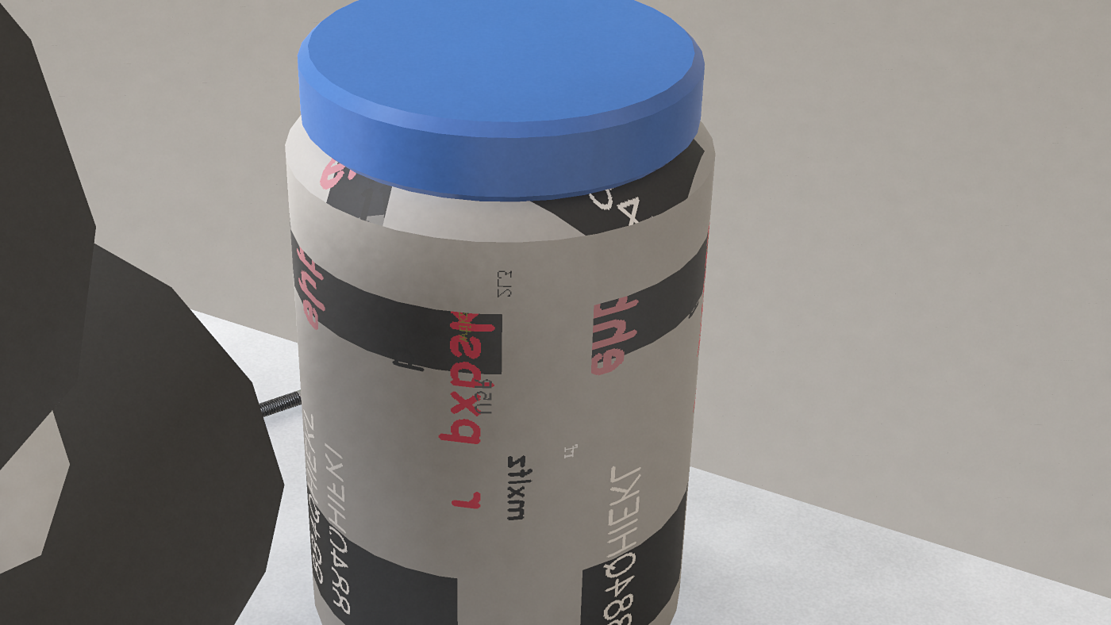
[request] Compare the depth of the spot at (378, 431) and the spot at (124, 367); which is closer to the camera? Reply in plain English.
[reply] The closer one is the spot at (124, 367).
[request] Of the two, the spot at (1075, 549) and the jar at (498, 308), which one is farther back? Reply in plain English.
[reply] The spot at (1075, 549) is further.
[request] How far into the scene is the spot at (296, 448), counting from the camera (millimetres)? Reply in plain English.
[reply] Somewhere near 422 mm.
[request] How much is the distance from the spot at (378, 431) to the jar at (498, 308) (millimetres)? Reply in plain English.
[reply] Best guess: 39 mm.
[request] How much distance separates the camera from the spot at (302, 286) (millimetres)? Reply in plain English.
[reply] Looks like 312 mm.
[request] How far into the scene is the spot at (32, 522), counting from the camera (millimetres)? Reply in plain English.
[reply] The camera is 204 mm from the spot at (32, 522).
